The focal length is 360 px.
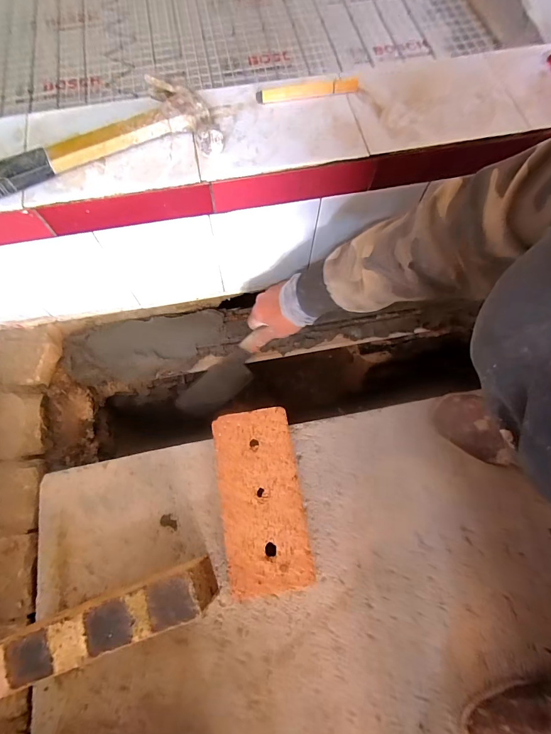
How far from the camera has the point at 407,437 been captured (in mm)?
553

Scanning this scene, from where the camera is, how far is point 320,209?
1.651 ft

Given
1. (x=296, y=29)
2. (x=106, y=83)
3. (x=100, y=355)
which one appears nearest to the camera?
(x=100, y=355)

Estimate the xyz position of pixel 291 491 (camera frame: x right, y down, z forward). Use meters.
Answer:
(0.020, 0.169, 0.482)

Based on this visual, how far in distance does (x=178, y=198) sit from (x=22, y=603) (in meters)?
0.587

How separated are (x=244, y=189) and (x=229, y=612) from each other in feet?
1.814

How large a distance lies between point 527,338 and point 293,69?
2520 millimetres

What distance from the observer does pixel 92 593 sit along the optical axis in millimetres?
487

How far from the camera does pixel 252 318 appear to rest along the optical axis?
2.004 ft

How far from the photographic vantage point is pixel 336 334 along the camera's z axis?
69.8 centimetres

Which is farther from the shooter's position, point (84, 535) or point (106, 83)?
point (106, 83)

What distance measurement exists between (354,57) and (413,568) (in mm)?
2615

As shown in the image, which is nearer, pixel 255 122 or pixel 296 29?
pixel 255 122

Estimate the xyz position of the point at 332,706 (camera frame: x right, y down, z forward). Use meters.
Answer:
(0.070, 0.430, 0.446)

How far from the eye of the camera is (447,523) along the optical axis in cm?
52.4

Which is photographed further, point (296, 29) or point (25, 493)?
point (296, 29)

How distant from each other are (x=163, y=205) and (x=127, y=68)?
2.159 meters

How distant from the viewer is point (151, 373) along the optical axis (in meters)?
0.662

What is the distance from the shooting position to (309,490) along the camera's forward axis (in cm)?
53.2

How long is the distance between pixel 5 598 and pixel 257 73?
100.24 inches

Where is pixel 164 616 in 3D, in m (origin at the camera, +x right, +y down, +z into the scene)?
(-0.123, 0.276, 0.385)

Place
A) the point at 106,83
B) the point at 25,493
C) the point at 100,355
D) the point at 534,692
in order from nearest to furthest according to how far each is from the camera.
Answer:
the point at 534,692, the point at 25,493, the point at 100,355, the point at 106,83

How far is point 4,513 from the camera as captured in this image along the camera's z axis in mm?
518
